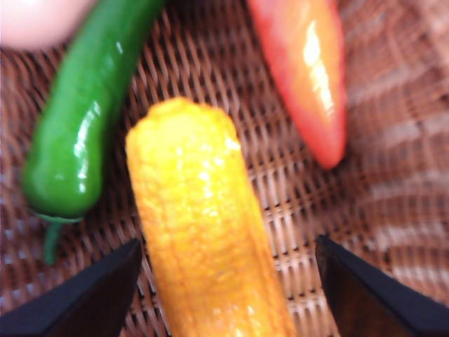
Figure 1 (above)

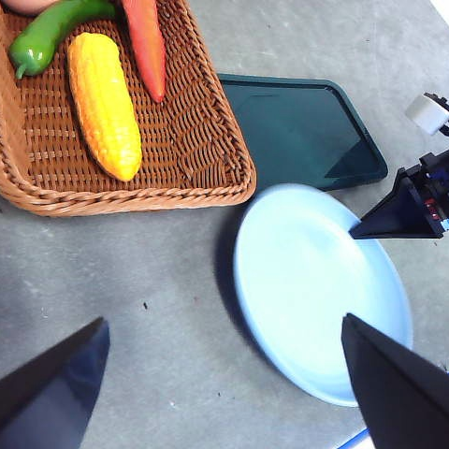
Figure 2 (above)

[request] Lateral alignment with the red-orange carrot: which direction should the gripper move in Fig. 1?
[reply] right
